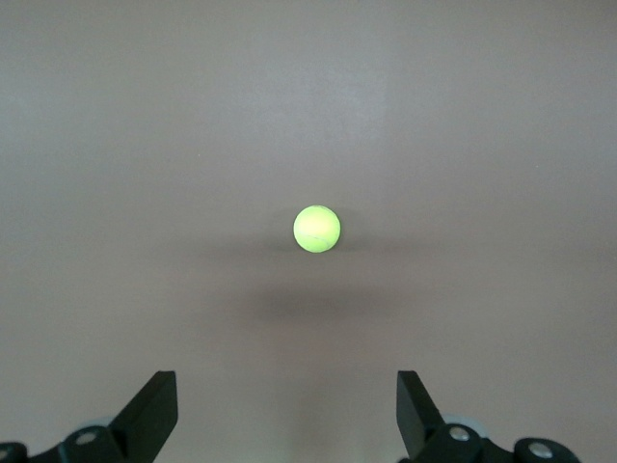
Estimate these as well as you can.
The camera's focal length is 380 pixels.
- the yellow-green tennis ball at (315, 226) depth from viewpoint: 50.8 cm.
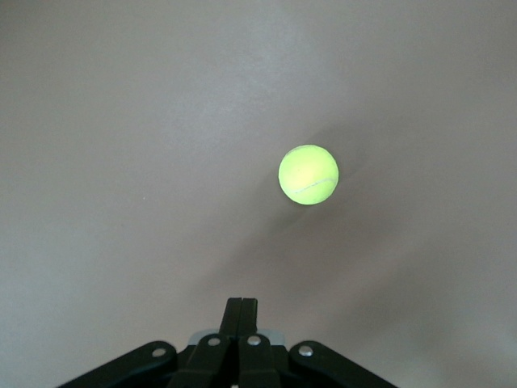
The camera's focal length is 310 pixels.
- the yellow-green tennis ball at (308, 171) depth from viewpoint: 32.6 cm.
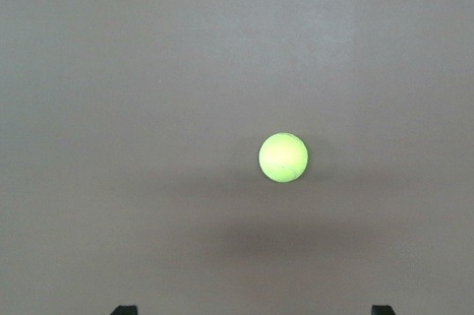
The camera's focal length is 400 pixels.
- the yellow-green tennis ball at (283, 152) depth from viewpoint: 51.3 cm.
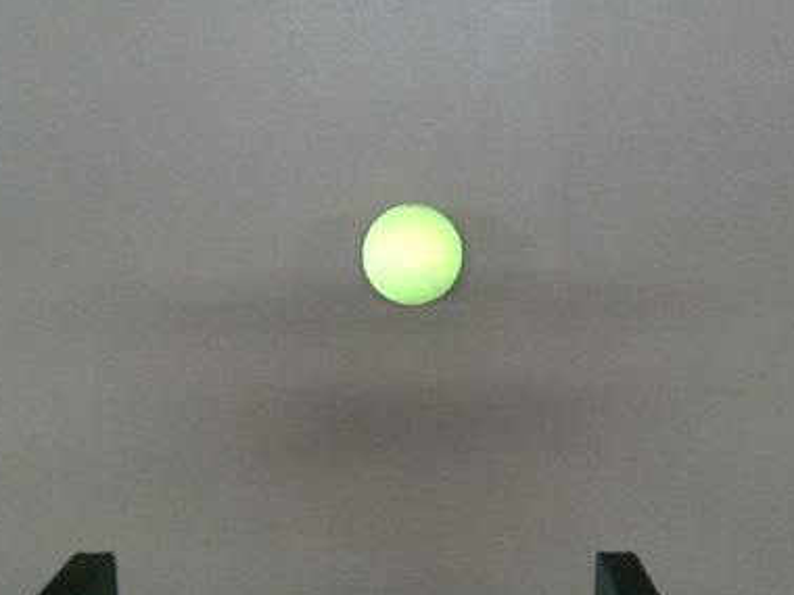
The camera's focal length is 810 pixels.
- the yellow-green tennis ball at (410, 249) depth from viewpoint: 51.6 cm.
